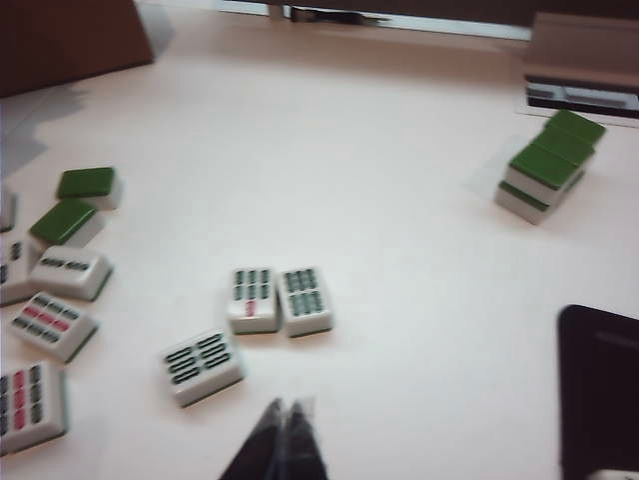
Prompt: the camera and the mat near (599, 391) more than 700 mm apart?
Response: No.

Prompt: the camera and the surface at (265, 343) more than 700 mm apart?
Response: No.

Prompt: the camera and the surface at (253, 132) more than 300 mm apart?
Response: Yes.

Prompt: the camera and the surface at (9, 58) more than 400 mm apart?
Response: Yes.

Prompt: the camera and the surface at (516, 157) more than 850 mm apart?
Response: No.

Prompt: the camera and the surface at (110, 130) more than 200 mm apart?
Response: Yes.

